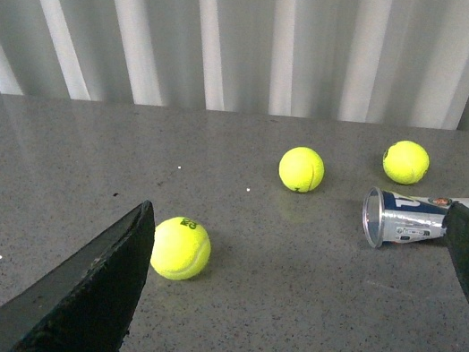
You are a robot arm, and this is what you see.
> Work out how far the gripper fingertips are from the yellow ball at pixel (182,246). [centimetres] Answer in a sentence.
The yellow ball at pixel (182,246) is located 29.3 cm from the end effector's fingertips.
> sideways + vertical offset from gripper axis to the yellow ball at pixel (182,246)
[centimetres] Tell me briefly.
The gripper should go 9.3 cm left and 20.6 cm down.
